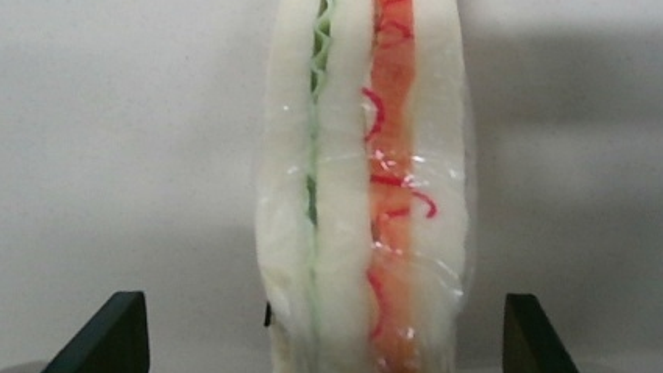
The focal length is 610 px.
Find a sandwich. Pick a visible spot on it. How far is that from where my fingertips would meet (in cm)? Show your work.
Where the fingertips would meet: pixel (330, 302), depth: about 16.3 cm
Sandwich: pixel (364, 194), depth: about 13.8 cm
Ahead = object depth - fingertip depth = 13.8 - 16.3 = -2.5 cm
Right of the fingertips: about 1.0 cm
Down from the fingertips: about -3.3 cm
Straight-line distance = sqrt(ahead^2 + right^2 + down^2) = sqrt((-2.5)^2 + 1.0^2 + (-3.3)^2) = 4.3 cm
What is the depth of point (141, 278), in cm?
22.5
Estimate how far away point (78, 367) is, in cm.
11.4
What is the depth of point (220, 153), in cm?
20.8
